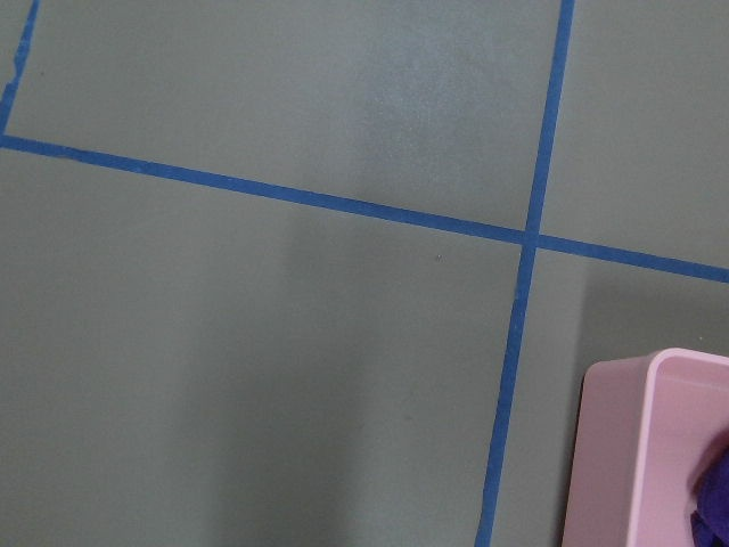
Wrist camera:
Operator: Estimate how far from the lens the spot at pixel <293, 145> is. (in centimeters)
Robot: That's 39.1 cm.
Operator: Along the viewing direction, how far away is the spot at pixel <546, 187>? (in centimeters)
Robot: I'd estimate 38.5 cm.
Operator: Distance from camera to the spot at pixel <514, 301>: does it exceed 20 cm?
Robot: Yes.
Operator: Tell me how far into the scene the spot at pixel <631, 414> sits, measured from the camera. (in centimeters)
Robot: It's 27.6 cm away.
